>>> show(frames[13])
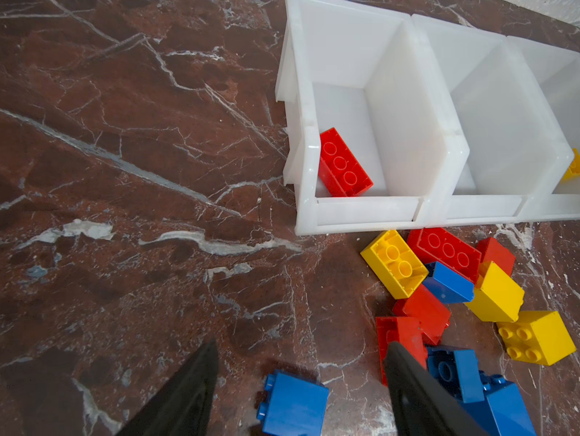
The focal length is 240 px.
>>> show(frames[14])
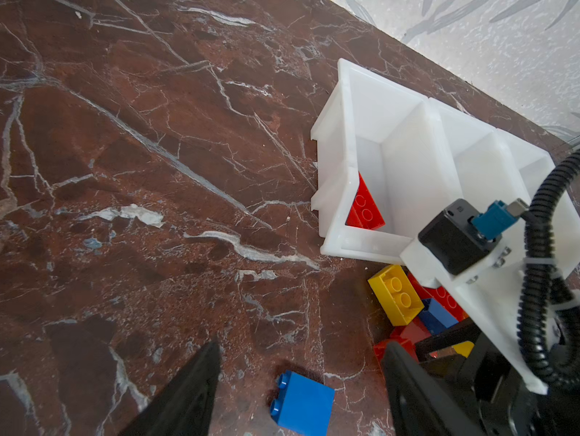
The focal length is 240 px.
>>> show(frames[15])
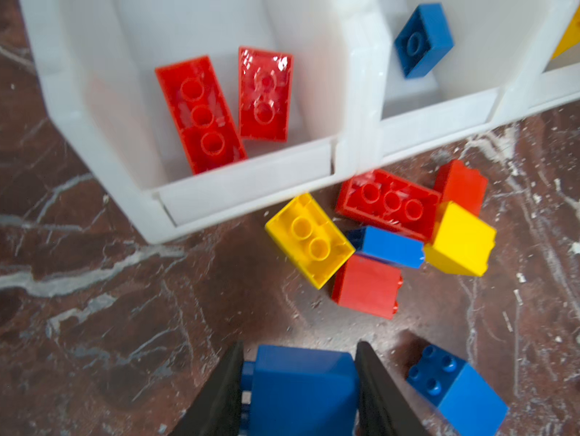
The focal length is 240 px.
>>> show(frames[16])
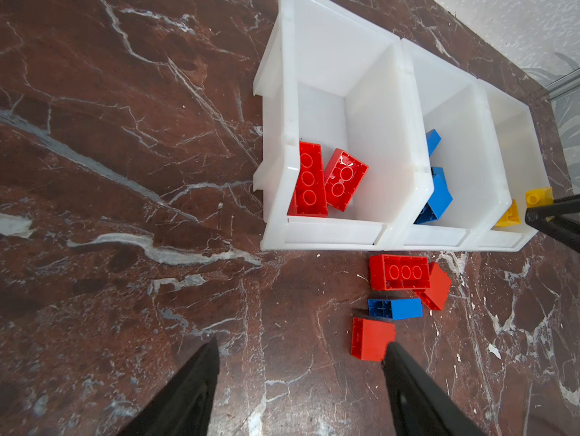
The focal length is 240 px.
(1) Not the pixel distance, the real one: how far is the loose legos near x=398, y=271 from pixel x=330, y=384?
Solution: 0.115 m
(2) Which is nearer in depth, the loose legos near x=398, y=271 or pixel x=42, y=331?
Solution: Pixel x=42, y=331
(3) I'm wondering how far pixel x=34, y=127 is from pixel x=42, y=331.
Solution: 0.120 m
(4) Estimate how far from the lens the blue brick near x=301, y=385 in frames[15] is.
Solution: 0.081 m
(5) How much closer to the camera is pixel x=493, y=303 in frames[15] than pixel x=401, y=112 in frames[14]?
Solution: 0.110 m
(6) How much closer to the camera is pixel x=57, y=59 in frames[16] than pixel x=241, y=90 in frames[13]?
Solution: 0.074 m
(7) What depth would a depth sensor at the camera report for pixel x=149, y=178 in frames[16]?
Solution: 0.188 m
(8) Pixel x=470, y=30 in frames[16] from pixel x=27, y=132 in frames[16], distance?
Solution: 0.697 m
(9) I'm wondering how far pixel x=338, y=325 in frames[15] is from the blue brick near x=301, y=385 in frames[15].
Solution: 0.092 m
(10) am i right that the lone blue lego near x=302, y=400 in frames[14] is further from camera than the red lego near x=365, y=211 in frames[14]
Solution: No
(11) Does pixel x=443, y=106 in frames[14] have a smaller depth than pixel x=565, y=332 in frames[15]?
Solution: No
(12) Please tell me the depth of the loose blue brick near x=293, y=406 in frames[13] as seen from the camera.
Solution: 0.164 m
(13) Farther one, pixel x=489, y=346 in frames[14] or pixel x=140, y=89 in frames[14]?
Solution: Pixel x=140, y=89 in frames[14]
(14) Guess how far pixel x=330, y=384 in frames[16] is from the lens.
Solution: 0.209 m
